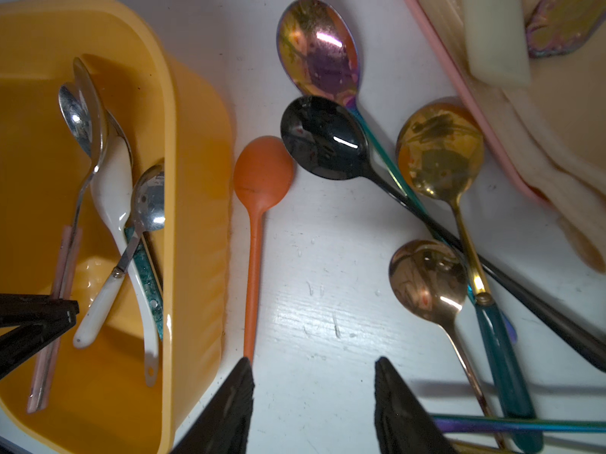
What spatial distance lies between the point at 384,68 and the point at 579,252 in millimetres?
125

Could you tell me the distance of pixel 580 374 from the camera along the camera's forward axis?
0.431 ft

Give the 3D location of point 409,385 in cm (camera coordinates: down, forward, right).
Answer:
(9.3, 16.0, 6.7)

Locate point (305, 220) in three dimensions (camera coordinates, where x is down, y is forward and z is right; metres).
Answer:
(-0.004, 0.167, 0.002)

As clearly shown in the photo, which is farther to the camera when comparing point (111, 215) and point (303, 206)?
point (111, 215)

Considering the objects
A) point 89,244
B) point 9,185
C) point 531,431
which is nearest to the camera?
point 531,431

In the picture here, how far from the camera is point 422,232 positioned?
5.76 inches

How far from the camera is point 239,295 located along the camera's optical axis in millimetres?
188

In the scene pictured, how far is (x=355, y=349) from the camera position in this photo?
0.17 metres

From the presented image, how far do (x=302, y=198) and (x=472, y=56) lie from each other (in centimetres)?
10.9

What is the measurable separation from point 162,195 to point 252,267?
7.5 cm

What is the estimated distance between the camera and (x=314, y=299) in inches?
6.75

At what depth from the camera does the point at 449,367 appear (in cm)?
15.1

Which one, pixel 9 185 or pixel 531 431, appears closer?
pixel 531 431

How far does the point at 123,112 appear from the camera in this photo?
0.638ft

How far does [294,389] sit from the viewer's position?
0.18m

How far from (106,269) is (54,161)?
0.287 feet
